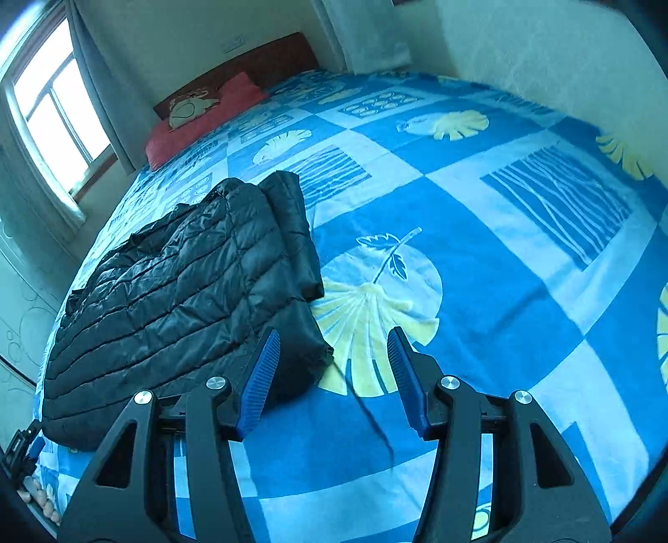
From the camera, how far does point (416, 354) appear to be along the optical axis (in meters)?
0.09

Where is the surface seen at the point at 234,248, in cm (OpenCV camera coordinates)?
(-9.0, -1.9, 21.8)

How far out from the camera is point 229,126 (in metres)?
0.96

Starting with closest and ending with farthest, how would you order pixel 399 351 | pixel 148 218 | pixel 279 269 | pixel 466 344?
pixel 399 351
pixel 466 344
pixel 279 269
pixel 148 218

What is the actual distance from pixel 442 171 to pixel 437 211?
0.228 feet

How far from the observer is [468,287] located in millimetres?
168

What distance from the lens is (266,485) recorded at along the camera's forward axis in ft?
0.39

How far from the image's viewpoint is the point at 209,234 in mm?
241

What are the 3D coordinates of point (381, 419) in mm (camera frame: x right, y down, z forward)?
(28, 90, 136)

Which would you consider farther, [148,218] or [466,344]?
[148,218]

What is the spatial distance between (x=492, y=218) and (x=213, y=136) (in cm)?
114.9

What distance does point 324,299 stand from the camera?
0.679ft

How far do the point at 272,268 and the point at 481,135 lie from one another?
1.053 ft

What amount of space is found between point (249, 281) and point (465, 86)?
0.62 meters

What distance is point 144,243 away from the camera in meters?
0.29

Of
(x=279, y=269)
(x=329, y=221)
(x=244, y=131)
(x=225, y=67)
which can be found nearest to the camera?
(x=279, y=269)

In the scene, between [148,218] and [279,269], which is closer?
[279,269]

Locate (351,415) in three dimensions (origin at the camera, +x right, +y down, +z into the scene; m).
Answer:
(0.010, 0.090, 0.142)

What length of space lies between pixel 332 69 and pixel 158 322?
5.130ft

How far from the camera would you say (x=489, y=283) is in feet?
0.53

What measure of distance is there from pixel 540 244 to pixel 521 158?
13.9cm

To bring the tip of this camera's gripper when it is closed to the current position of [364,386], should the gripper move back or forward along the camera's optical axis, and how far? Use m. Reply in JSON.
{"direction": "forward", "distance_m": 0.023}

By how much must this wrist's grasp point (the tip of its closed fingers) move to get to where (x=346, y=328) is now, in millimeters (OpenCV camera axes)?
(7, 5, 55)

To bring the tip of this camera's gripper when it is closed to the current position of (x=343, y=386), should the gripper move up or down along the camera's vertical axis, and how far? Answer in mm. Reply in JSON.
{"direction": "down", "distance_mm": 39}

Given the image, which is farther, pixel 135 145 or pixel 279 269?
pixel 135 145

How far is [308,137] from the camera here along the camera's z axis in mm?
459

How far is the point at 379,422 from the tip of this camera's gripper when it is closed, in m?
0.06
